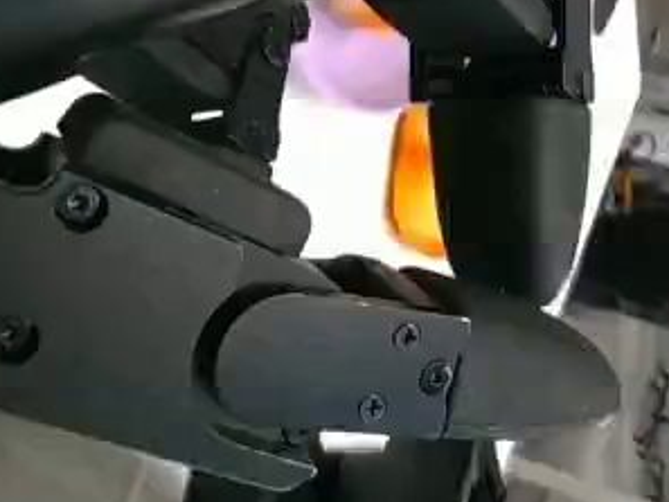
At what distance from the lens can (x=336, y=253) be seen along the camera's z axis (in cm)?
40.6

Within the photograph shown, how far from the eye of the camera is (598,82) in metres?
0.712

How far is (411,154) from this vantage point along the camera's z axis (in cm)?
43.1

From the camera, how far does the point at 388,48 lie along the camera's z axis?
0.389 meters

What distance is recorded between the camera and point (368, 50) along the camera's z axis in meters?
0.376

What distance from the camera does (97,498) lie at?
1.210 metres

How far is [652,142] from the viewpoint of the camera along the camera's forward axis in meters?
1.949

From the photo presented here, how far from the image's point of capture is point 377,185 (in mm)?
426
